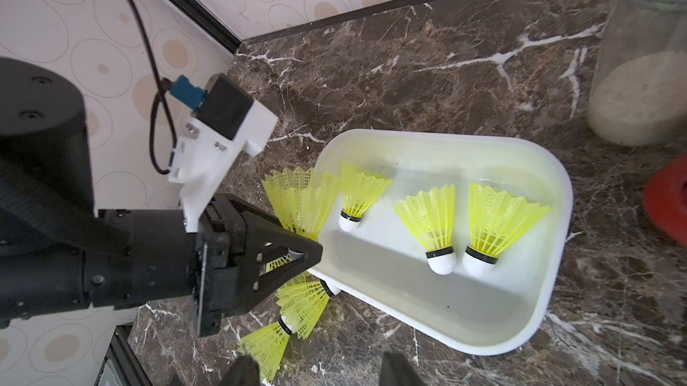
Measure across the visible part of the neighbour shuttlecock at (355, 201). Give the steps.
Physical size ≈ 7.5 cm
Endpoints: (345, 231), (367, 171)
Size in pixels = √((367 - 345)² + (231 - 171)²) = 64 px
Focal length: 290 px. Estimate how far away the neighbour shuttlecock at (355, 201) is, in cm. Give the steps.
Distance from the camera = focal length × physical size / size in pixels = 290 × 7.5 / 64 = 34.0 cm
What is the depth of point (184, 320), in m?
0.548
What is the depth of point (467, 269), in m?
0.271
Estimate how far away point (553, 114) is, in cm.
27.8
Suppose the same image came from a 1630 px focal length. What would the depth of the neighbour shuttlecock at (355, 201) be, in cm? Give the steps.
Distance from the camera = focal length × physical size / size in pixels = 1630 × 7.5 / 64 = 191.0 cm
